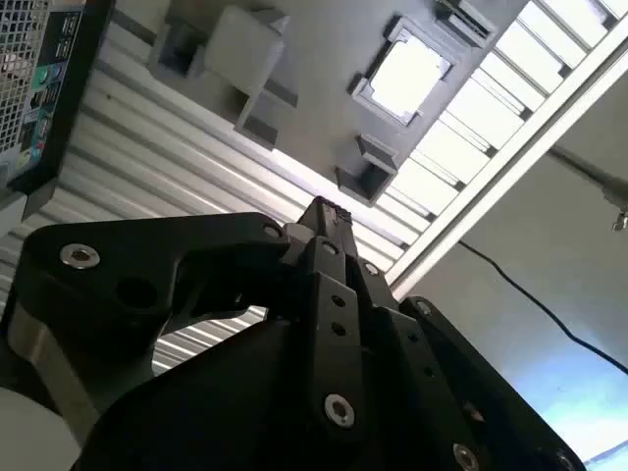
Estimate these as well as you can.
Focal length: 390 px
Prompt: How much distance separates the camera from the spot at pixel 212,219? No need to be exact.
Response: 10 centimeters

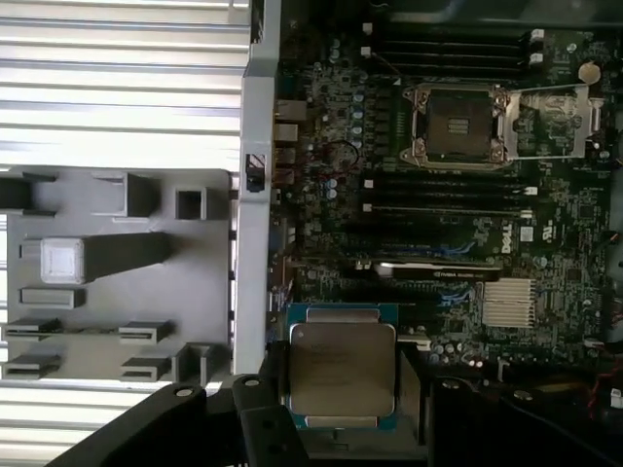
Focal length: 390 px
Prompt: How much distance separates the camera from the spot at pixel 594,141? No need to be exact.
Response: 34 centimeters

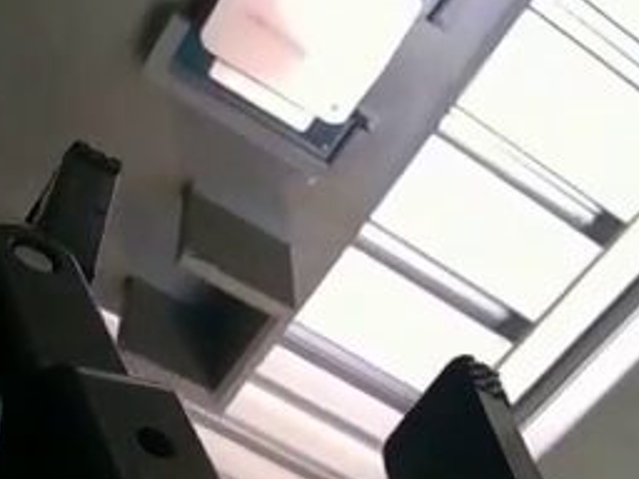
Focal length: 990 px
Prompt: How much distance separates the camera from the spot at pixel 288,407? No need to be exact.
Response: 31 centimeters

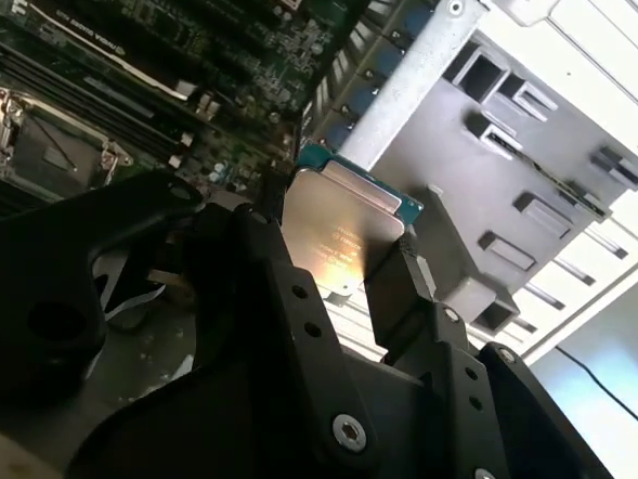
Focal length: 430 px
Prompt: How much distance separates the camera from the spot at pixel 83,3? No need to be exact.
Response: 28 centimeters

